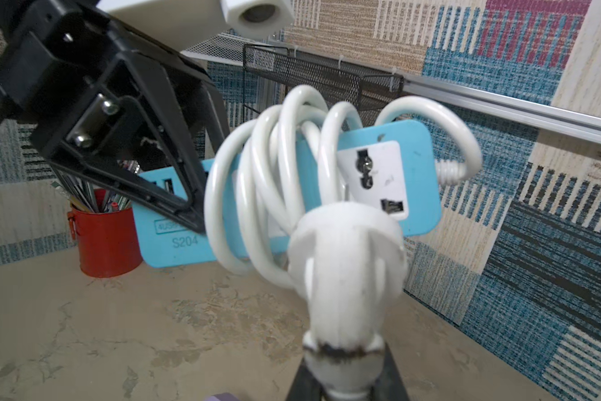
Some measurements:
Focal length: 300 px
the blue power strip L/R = right
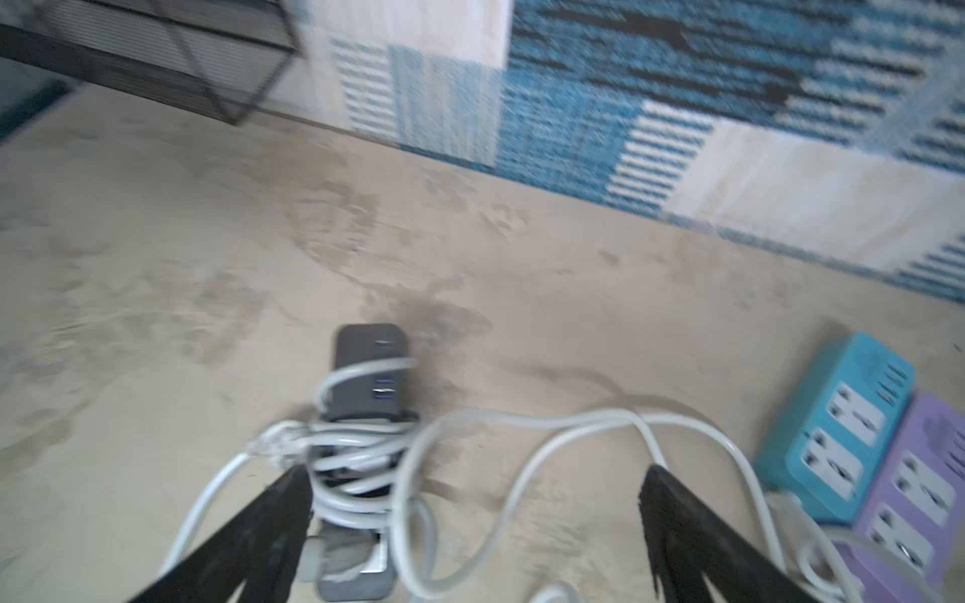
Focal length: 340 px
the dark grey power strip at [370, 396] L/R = left
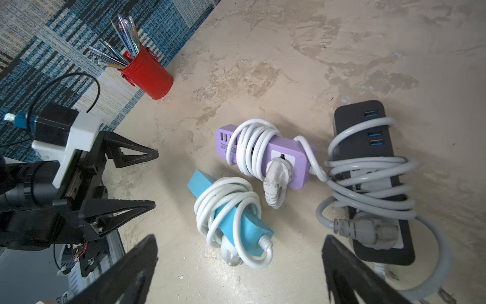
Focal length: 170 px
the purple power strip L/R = right
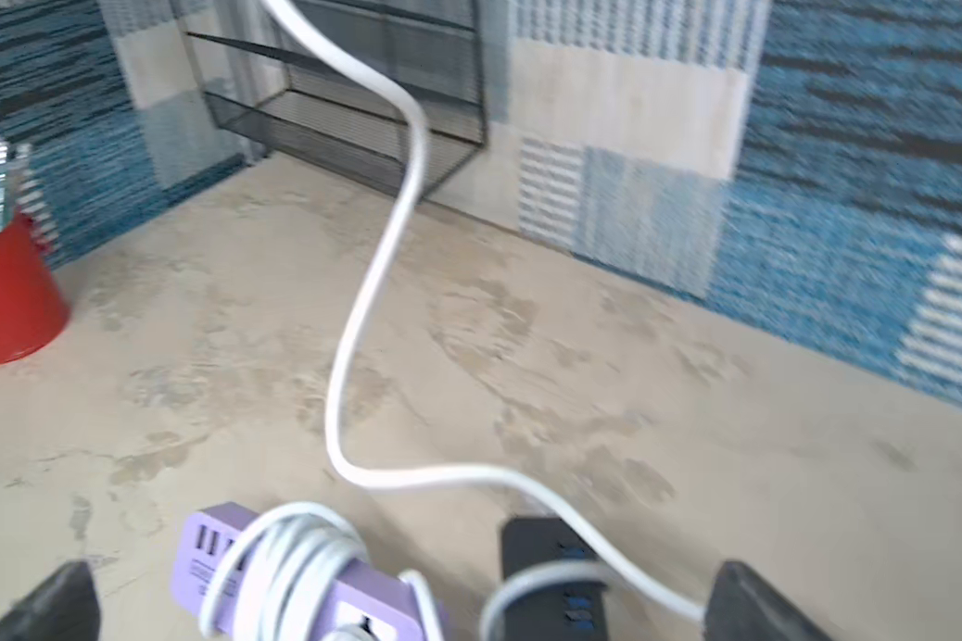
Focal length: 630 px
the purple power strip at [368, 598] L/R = left
